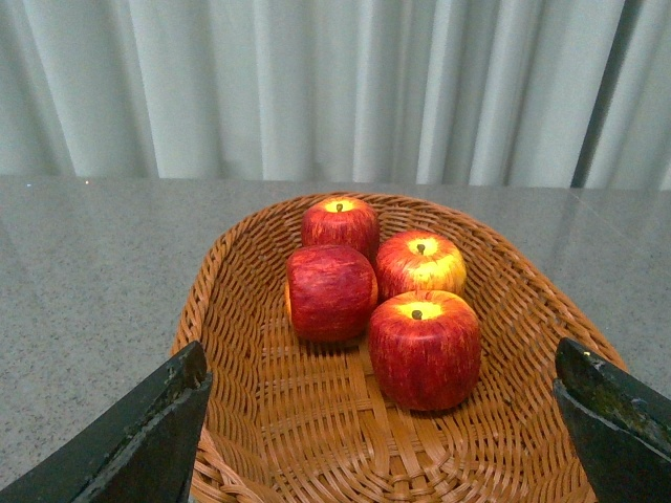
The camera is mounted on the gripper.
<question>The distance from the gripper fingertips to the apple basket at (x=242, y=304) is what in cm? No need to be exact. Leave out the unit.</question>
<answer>23</answer>
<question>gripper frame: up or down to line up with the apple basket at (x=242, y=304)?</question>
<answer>down</answer>
